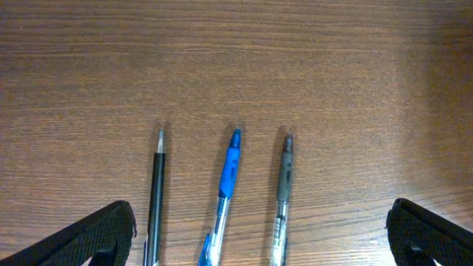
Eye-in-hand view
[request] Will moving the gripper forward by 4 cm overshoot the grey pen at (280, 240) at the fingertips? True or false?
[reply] false
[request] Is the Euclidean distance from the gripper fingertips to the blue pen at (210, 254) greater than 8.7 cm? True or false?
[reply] true
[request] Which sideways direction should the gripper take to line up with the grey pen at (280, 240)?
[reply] right
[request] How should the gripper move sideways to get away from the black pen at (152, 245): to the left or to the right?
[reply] right
